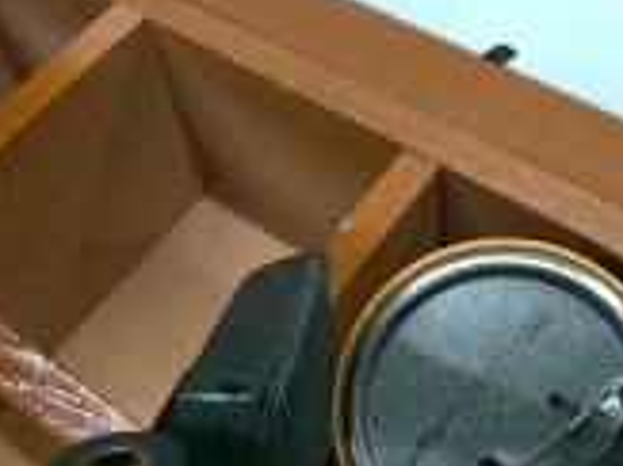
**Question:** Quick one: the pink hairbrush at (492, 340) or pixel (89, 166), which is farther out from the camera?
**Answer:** not found

**Question:** How far does the camera sit from pixel (590, 330) in centimeters? Roughly is fine. Just the number.
**Answer:** 9

